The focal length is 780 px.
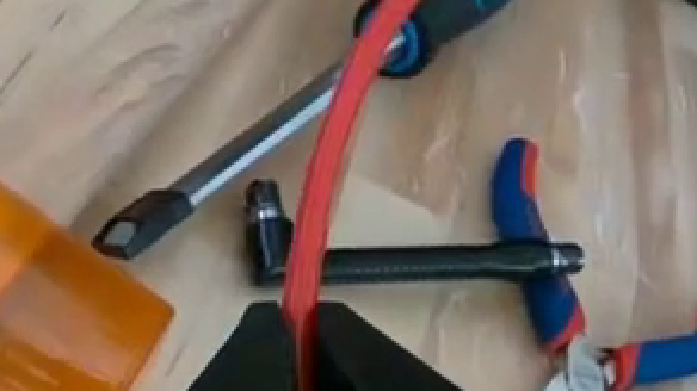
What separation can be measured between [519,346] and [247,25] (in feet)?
0.471

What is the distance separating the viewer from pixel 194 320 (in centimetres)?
20.5

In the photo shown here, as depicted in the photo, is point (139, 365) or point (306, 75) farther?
point (306, 75)

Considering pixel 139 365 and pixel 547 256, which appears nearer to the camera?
pixel 139 365

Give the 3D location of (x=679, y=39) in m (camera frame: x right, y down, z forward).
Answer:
(0.159, -0.077, 0.417)

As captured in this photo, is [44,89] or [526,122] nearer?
[44,89]

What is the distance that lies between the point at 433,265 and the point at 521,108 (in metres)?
0.114

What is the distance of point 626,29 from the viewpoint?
1.307 feet

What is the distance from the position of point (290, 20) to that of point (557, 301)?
136 millimetres

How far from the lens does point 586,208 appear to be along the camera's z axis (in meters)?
0.308

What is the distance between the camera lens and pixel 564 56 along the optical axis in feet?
1.190

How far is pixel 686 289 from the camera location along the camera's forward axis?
0.309m

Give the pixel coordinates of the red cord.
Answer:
(349, 103)

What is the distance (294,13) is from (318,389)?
228mm

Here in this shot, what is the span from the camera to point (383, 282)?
23.2 centimetres

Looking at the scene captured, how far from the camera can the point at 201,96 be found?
0.251m

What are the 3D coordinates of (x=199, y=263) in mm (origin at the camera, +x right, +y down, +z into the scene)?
(-43, 19, 215)

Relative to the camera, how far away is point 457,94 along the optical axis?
31.2cm
